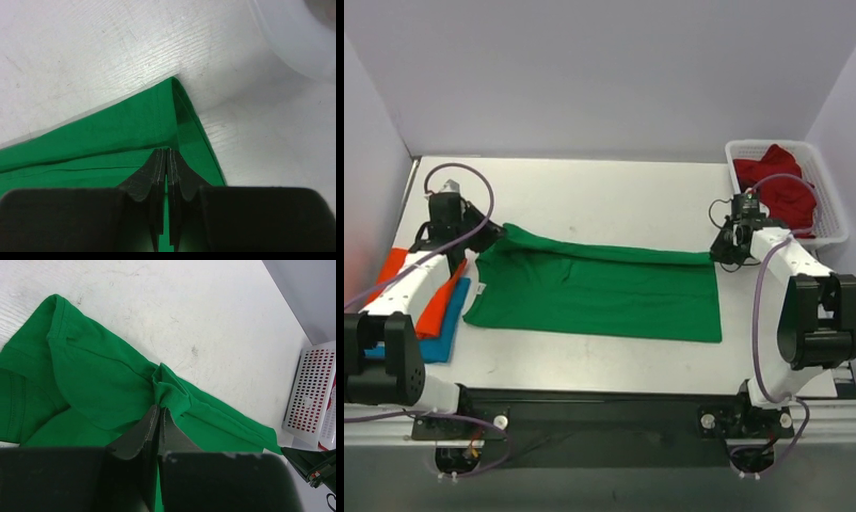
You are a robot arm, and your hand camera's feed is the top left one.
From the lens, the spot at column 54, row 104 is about 22.9 centimeters away.
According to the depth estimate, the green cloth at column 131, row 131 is 20.8 centimeters from the camera.
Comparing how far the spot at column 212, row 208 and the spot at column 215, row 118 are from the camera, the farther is the spot at column 215, row 118.
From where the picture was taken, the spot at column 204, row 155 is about 19.7 centimeters away.
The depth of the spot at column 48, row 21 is 19.5 centimeters.
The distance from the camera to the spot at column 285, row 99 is 16.8 centimeters.
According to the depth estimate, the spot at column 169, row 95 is 18.5 centimeters from the camera.
